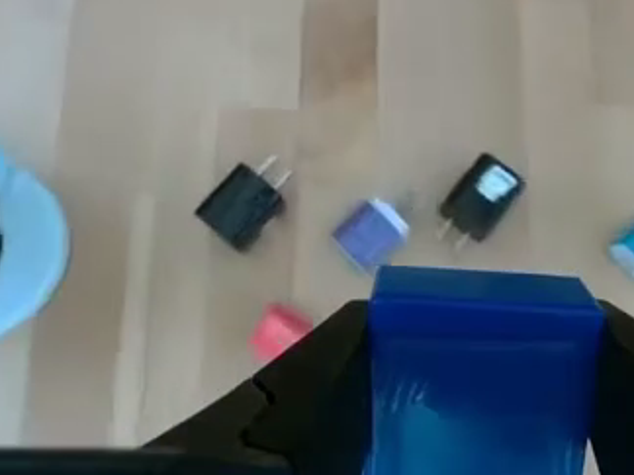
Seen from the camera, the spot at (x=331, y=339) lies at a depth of 9 cm.
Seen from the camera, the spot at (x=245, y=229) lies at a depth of 36 cm.
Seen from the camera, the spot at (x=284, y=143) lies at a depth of 40 cm.
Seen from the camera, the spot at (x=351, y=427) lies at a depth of 8 cm.
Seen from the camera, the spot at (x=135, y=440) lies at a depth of 37 cm.
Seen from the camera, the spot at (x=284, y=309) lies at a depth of 35 cm.
